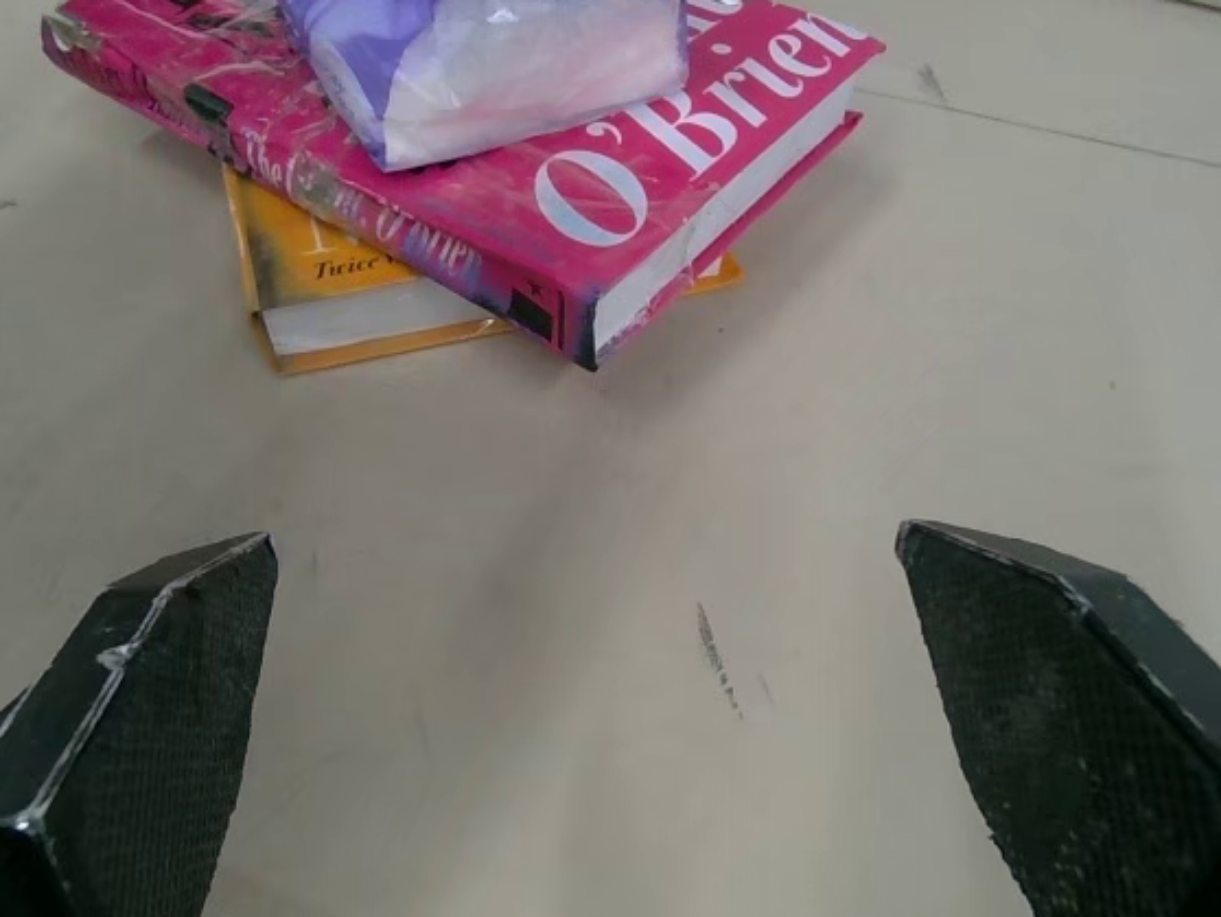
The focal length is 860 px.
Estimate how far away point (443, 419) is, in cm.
24.2
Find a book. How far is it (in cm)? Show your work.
Location: (333, 300)
Edge pixels: (298, 371), (367, 247)
Apparent size = √((367 − 298)² + (371 − 247)²) = 142 px
Actual size ≈ 4.1 cm
Distance from the camera = focal length × actual size ÷ apparent size = 860 × 4.1 ÷ 142 = 24.8 cm
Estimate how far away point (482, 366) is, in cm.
25.4
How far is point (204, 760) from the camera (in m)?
0.078
